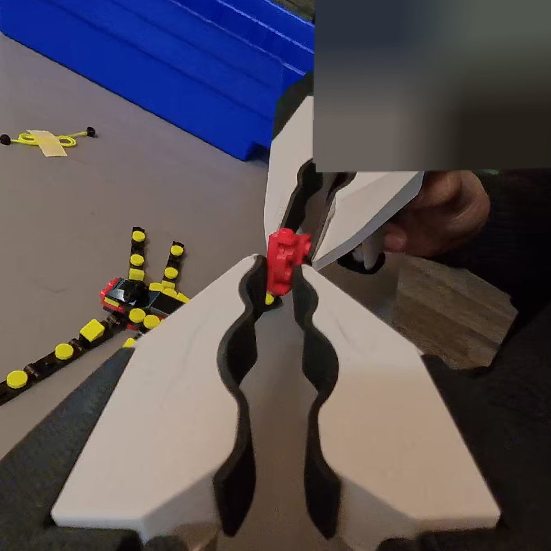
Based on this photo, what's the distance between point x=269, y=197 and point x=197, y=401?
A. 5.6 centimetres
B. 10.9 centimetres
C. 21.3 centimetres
B.
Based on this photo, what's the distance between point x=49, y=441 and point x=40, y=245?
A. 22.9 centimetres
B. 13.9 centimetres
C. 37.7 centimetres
A.
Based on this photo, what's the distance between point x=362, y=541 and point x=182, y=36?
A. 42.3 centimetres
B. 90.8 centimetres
A.
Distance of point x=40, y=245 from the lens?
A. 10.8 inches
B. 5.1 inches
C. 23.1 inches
A.
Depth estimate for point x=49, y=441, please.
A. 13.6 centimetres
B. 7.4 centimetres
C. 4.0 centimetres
B.
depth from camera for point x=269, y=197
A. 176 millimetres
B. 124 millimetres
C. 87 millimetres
A.
